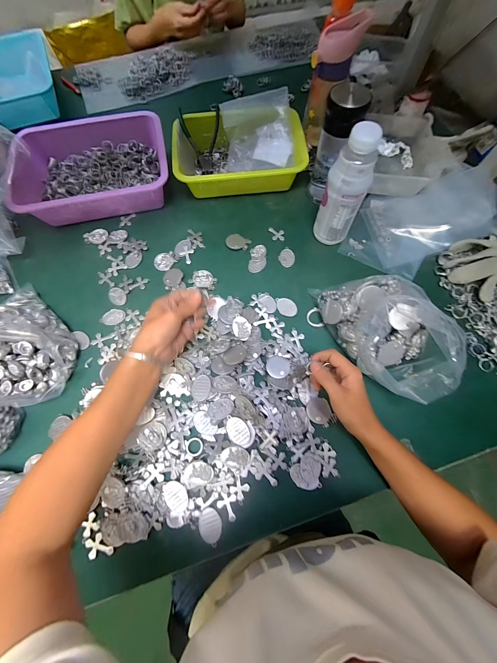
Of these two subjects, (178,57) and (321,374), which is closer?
(321,374)

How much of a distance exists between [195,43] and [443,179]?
31.49 inches

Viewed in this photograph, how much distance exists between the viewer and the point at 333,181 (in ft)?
1.301

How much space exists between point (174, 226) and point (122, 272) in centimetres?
14.4

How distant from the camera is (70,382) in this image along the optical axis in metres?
0.428

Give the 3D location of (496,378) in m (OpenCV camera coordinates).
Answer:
(0.404, 0.077, 0.409)

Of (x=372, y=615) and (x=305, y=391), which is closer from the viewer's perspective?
(x=372, y=615)

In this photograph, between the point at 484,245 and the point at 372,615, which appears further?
the point at 484,245

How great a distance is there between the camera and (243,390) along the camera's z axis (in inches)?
15.87

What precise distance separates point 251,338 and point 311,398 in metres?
0.138

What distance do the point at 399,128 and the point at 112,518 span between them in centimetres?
95.4

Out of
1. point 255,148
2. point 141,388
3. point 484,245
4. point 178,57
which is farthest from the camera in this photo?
point 178,57

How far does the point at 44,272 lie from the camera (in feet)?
1.642

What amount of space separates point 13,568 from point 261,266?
0.483 meters

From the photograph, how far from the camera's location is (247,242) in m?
0.513

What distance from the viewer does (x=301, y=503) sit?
362 mm

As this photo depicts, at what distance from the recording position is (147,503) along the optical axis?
1.151 feet

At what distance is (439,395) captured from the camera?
0.351m

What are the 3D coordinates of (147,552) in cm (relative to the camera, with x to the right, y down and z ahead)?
(-14.2, 31.3, 35.6)

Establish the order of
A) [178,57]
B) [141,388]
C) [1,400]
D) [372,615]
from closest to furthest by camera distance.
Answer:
[372,615], [141,388], [1,400], [178,57]

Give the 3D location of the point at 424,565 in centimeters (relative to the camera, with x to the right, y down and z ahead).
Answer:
(15.2, 20.2, 21.7)

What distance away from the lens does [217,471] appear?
0.373 m

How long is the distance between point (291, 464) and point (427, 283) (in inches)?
16.67
